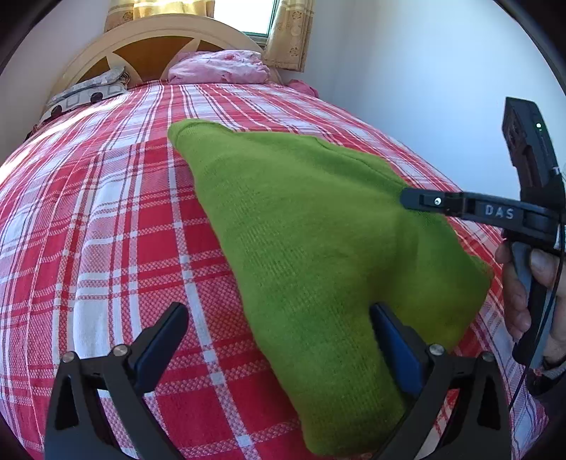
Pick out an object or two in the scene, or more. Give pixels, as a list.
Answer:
- headboard [155,39]

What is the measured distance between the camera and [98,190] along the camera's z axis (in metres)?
0.184

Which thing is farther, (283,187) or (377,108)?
(377,108)

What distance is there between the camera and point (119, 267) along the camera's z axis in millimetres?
129

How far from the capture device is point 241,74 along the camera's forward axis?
886 millimetres

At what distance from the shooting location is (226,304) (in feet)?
0.432

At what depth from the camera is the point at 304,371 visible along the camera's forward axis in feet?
0.250

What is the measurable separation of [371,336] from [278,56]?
1.769 metres

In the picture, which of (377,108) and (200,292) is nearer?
(200,292)

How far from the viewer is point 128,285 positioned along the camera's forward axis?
0.122 m

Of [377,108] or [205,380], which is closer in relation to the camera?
[205,380]

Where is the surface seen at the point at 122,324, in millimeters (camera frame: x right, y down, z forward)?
(-95, 51, 102)

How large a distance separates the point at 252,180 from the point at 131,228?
0.117 m

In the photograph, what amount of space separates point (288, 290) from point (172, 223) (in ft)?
0.415

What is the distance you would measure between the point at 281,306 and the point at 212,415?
0.238 ft

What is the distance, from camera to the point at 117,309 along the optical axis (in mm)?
108

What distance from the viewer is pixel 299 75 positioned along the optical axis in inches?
56.38

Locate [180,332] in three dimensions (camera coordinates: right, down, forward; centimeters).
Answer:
(-4.9, 4.6, 9.5)
